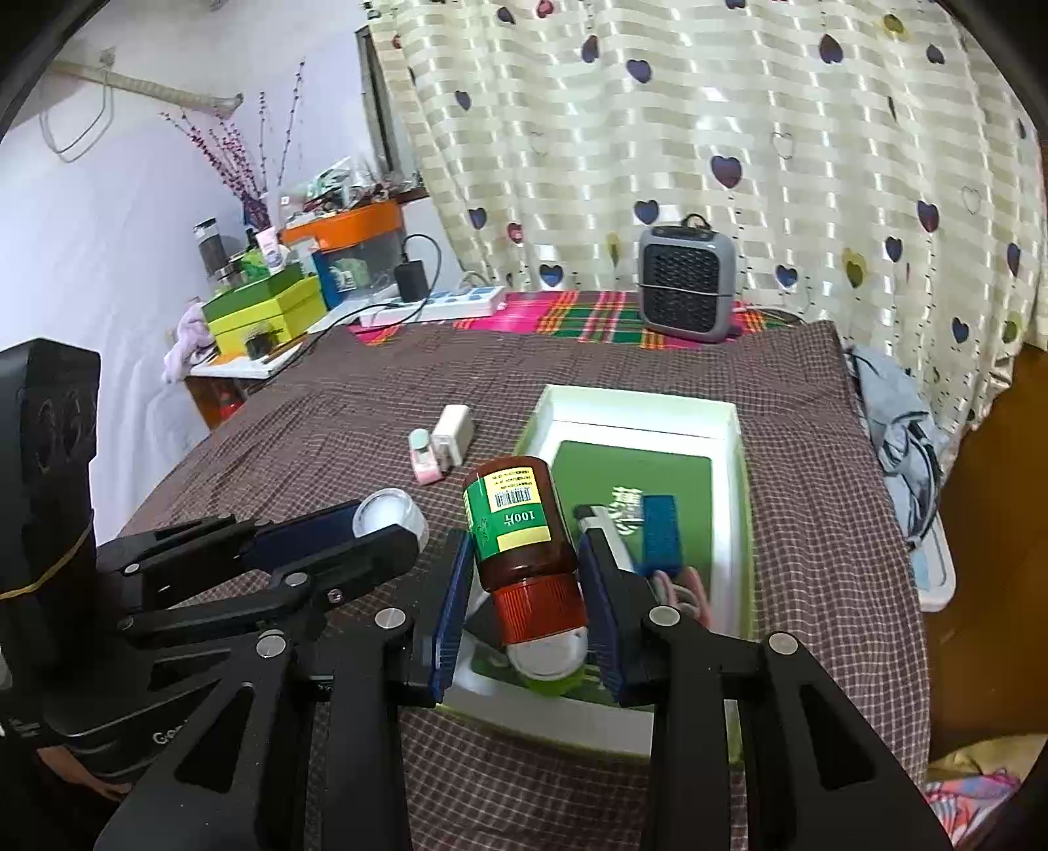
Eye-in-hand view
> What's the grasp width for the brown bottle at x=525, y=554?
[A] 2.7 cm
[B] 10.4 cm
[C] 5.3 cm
A
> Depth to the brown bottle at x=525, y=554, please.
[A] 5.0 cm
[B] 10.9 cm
B
